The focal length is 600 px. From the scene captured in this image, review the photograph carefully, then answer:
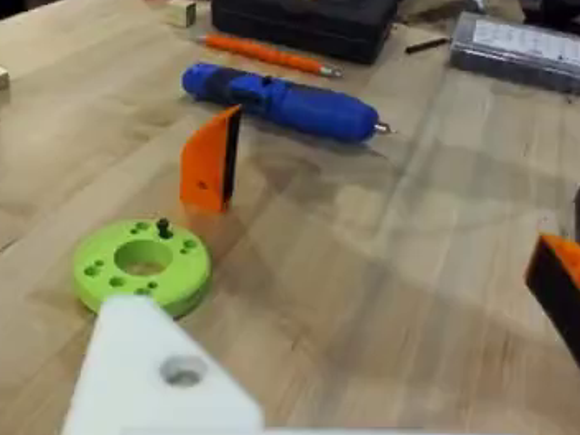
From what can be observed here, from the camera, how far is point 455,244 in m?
0.491

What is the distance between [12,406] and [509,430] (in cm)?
27.7

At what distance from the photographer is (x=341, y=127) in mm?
583

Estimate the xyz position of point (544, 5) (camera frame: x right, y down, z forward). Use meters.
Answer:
(0.578, -0.482, 1.400)

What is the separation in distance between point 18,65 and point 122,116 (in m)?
0.165

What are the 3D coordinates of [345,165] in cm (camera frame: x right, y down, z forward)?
(5.2, -4.9, 57.0)

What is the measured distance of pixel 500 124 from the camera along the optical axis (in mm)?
694

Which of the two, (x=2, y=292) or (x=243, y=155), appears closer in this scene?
(x=2, y=292)

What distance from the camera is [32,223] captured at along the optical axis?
43.7 cm

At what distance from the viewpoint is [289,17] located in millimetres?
787

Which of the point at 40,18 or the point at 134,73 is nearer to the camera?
the point at 134,73

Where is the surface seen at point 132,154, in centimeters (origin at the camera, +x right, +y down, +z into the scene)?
(-14.2, -5.7, 53.4)

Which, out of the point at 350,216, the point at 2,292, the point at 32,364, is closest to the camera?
the point at 32,364

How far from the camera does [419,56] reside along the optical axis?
2.770 ft

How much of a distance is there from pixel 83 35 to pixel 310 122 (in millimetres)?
356

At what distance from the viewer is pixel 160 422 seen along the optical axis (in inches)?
4.81

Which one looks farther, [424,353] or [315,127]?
[315,127]

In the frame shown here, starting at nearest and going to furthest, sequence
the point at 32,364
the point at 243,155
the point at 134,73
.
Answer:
the point at 32,364, the point at 243,155, the point at 134,73

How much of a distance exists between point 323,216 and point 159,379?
1.212ft

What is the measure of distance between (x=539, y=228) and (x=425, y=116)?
0.683ft

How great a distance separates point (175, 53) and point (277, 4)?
5.97 inches

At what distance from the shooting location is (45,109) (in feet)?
1.907

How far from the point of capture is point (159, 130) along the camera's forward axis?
1.886 ft
